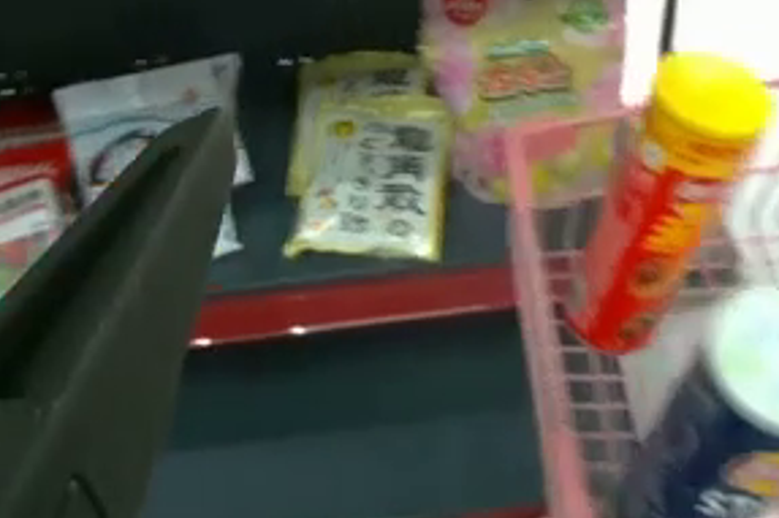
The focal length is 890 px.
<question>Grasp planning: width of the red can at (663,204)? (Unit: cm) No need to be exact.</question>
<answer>6 cm</answer>
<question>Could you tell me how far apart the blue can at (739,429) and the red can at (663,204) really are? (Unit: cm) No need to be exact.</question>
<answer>17 cm</answer>
